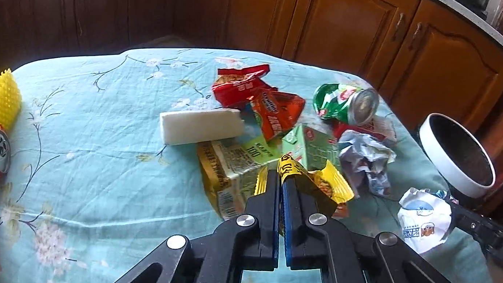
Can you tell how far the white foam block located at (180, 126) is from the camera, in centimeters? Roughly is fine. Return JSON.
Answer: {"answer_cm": 22}
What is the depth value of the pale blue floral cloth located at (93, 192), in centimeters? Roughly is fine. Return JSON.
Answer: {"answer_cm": 17}
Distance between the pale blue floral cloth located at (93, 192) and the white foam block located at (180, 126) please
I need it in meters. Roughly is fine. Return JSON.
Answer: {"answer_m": 0.13}
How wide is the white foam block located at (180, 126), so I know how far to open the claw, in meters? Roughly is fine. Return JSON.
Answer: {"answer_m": 0.03}
